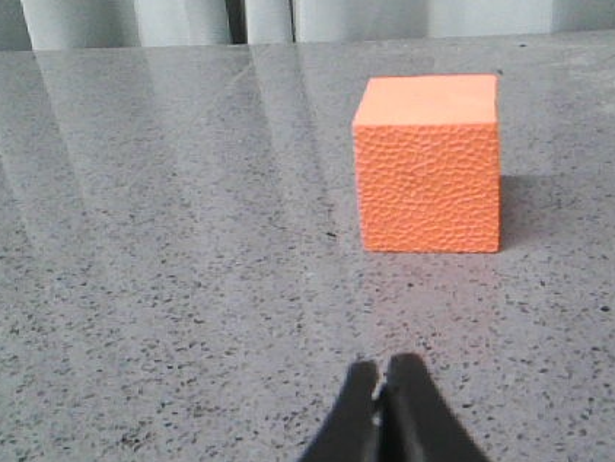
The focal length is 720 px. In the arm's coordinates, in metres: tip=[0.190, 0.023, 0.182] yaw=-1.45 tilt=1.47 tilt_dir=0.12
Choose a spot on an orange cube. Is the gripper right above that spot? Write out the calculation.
Orange cube: at (424, 130)
Spot straight below the gripper: below the picture
Gap right in the picture ≈ 0.013 m
Gap up in the picture ≈ 0.180 m
Picture right, in the arm's axes = (cos(yaw), sin(yaw)) = (cos(-1.45), sin(-1.45)) = (0.121, -0.993)
Picture up, in the arm's axes = (-sin(yaw), cos(yaw)) = (0.993, 0.121)
Move = gap right × picture right + gap up × picture up = 0.013 × (0.121, -0.993) + 0.180 × (0.993, 0.121) = (0.180, 0.009) m
Goal = tip + move = (0.190, 0.023) + (0.180, 0.009) = (0.370, 0.032) m
Distance to move = √(0.180² + 0.009²) = 0.180 m
Lined up (within 0.02 m)? 0.180 ≥ 0.02, so no
